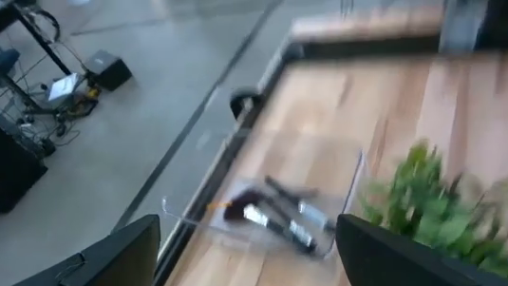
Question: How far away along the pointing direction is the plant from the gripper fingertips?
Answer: 11.4cm

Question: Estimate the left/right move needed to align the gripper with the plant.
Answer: 17.2cm to the right

